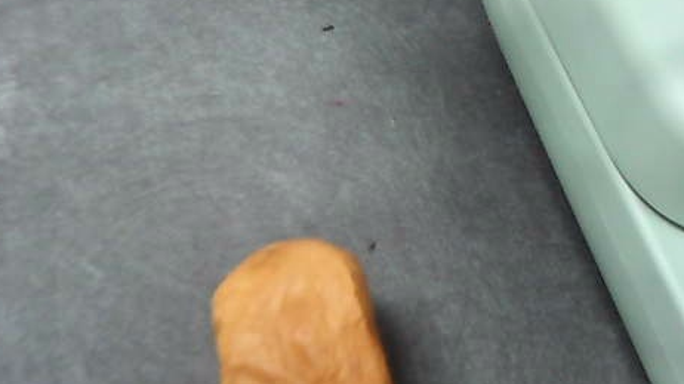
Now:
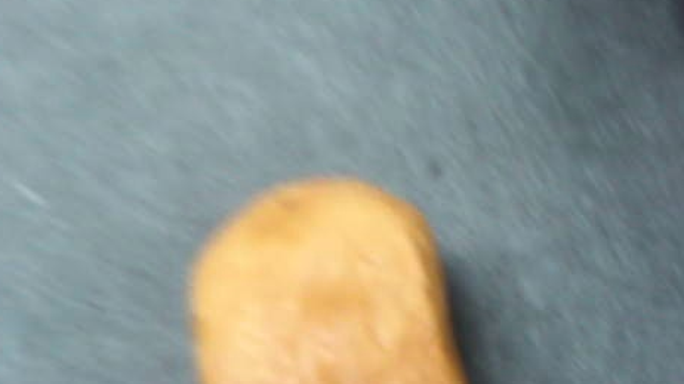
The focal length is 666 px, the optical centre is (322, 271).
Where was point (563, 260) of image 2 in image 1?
[461, 302]
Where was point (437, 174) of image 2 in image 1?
[372, 248]
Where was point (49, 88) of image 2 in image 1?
[103, 198]
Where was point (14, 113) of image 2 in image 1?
[78, 215]
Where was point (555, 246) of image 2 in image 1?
[456, 294]
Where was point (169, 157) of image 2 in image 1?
[187, 242]
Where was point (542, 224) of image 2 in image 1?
[446, 279]
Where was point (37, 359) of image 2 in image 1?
[93, 379]
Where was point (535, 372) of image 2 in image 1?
[445, 378]
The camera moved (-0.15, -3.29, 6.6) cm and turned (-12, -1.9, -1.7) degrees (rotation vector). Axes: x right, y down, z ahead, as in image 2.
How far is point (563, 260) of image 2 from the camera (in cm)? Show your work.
Same point in image 1: (461, 302)
Lens distortion: small
Without the rotation = (461, 302) rotated by (12, 1.9, 1.7) degrees = (487, 166)
Shift in y = 166 - 260 = -94 px
Pixels from centre = 166 - 271 = -105 px
Depth = (focal length · move down - pixels from centre · move ahead) / shift = (666 · (-3.29) - (-105) · 6.6) / (-94) = (-2191.14 - (-693)) / (-94) = -1498.14 / (-94) = 15.9 cm
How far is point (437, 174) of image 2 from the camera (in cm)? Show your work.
Same point in image 1: (372, 248)
Lens distortion: small
Without the rotation = (372, 248) rotated by (12, 1.9, 1.7) degrees = (399, 107)
Shift in y = 107 - 174 = -67 px
Pixels from centre = 107 - 271 = -164 px
Depth = (focal length · move down - pixels from centre · move ahead) / shift = (666 · (-3.29) - (-164) · 6.6) / (-67) = (-2191.14 - (-1082.4)) / (-67) = -1108.74 / (-67) = 16.5 cm
